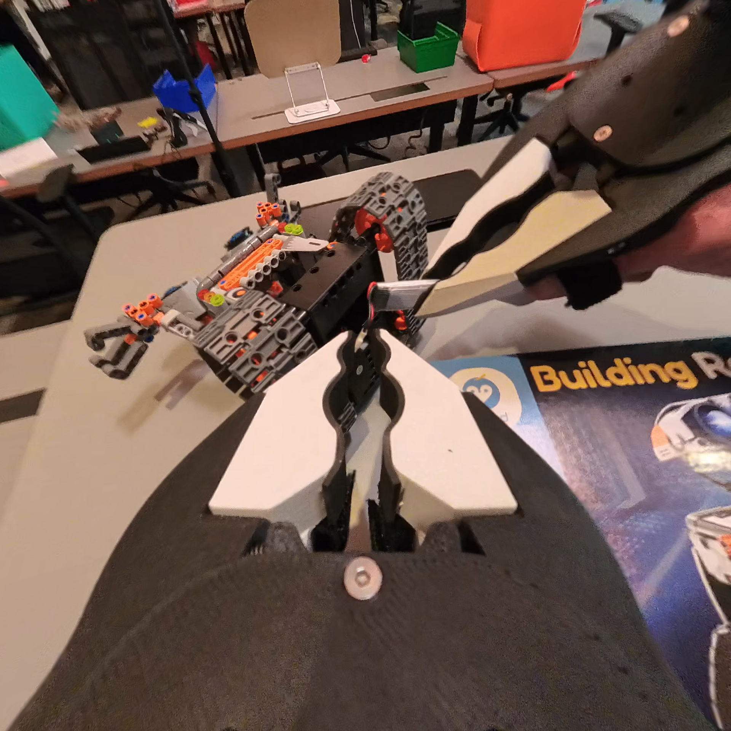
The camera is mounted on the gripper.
Is it the case that the surface at (x=1, y=314) is closer to the camera than the surface at (x=500, y=323)?
Answer:
no
Is it the case that the surface at (x=40, y=89) is closer to the camera than the surface at (x=181, y=214)?
Answer:
no
Is it the case that the surface at (x=323, y=124) is closer to the camera than the surface at (x=675, y=593)?
Answer:
no
